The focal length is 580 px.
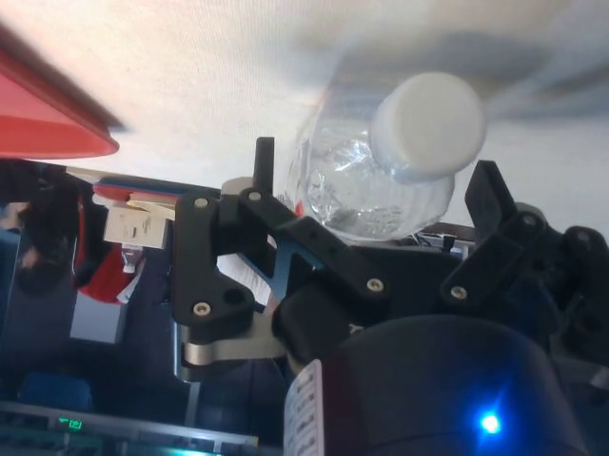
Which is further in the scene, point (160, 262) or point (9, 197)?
point (160, 262)

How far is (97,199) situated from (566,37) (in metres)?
1.424

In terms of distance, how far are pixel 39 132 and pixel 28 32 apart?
0.198 m

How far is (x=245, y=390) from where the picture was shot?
4.411 meters

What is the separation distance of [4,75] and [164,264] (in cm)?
427.4

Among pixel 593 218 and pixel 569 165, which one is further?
pixel 593 218

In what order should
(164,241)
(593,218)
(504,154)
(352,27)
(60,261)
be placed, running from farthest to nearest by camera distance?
1. (60,261)
2. (164,241)
3. (593,218)
4. (504,154)
5. (352,27)

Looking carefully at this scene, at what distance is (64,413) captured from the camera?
4182 millimetres

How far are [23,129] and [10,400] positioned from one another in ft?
14.943

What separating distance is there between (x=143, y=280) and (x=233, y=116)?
170.45 inches

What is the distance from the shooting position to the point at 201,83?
270 mm

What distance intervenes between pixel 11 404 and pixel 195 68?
462.8 cm

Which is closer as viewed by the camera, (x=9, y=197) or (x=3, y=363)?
(x=9, y=197)

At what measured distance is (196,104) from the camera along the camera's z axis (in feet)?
1.022

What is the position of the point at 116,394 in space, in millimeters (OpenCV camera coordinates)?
(-1442, 1189, 4427)

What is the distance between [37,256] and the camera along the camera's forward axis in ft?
9.009

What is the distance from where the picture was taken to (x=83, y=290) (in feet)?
8.482

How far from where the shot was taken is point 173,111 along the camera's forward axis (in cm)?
33.7

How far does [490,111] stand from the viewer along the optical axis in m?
0.251

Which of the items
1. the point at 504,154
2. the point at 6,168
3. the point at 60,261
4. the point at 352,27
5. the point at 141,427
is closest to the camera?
the point at 352,27

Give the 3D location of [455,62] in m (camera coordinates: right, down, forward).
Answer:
(0.051, -0.061, 0.201)

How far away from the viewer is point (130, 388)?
14.554ft

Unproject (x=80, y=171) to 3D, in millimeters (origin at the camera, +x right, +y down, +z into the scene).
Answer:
(-495, -147, 1276)
